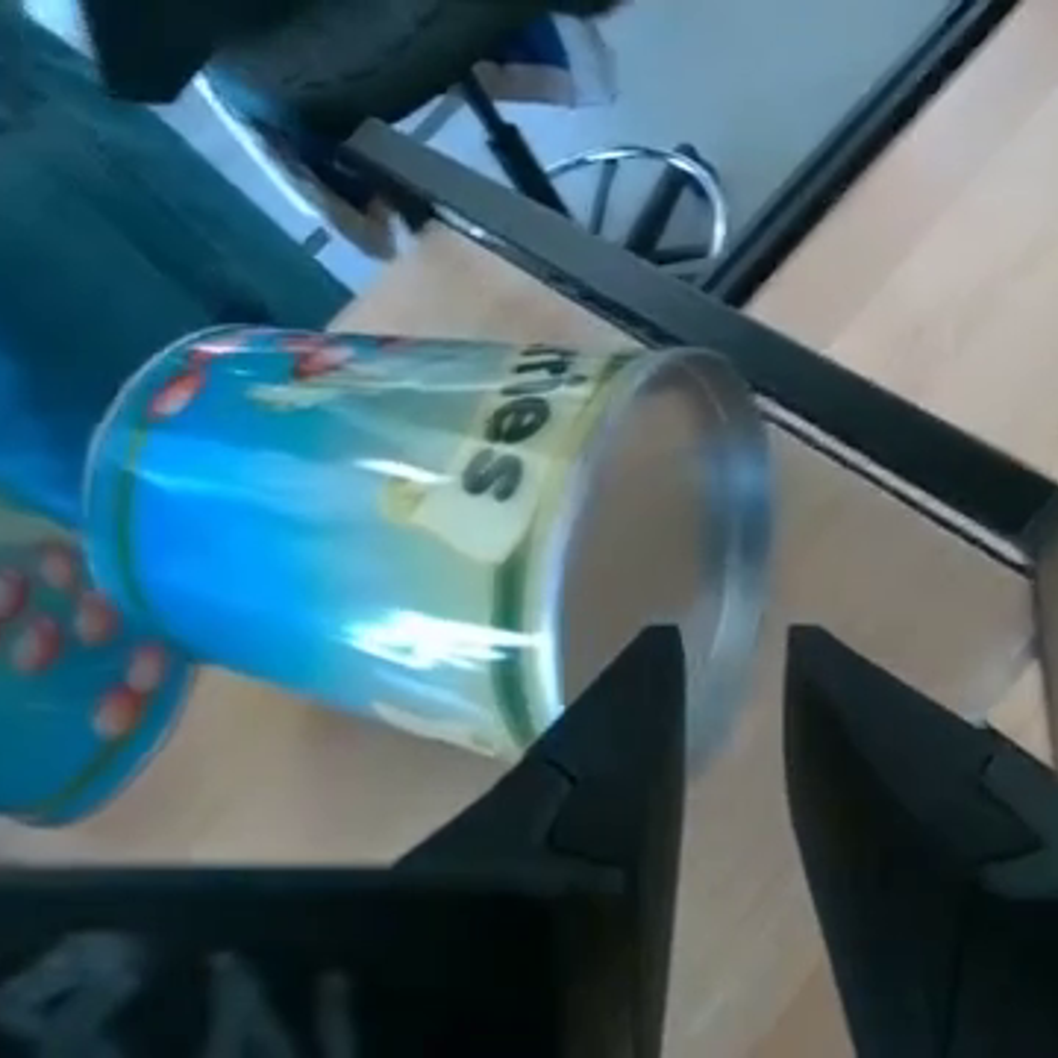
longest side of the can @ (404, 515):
4.1 inches
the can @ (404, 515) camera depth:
4.7 inches
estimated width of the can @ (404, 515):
2.2 inches
